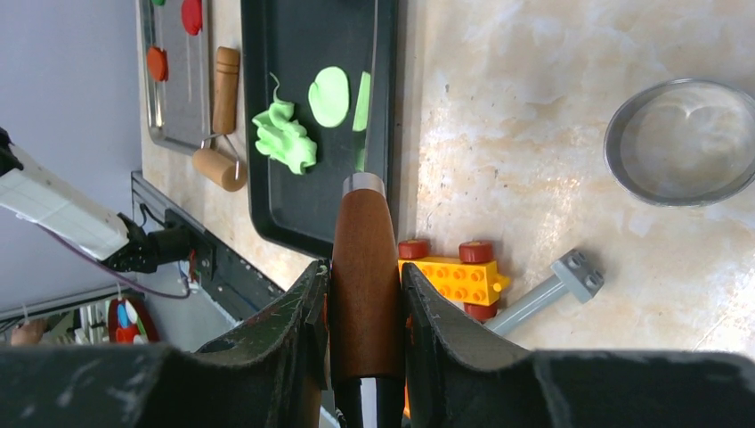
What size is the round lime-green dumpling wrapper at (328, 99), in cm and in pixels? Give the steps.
Physical span: about 6.3 cm
Endpoints: (328, 67), (328, 127)
Span in the image = 127 - 67 = 60 px
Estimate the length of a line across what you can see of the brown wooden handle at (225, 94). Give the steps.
Physical span: about 11.2 cm
Endpoints: (223, 133), (228, 48)
Span in the image = sqrt((228 - 223)^2 + (133 - 48)^2) = 85 px
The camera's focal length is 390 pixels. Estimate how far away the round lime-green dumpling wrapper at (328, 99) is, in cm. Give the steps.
Depth = focal length * physical span / span in the image = 390 * 6.3 / 60 = 41.0 cm
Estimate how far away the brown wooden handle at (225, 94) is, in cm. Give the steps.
Depth = focal length * physical span / span in the image = 390 * 11.2 / 85 = 51.4 cm
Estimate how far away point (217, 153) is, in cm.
57.5
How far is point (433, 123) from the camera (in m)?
0.34
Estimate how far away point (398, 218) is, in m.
0.38
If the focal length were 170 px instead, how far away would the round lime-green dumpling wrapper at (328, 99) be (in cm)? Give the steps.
Depth = focal length * physical span / span in the image = 170 * 6.3 / 60 = 17.9 cm
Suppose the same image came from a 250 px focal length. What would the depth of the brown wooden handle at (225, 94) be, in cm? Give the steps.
Depth = focal length * physical span / span in the image = 250 * 11.2 / 85 = 32.9 cm
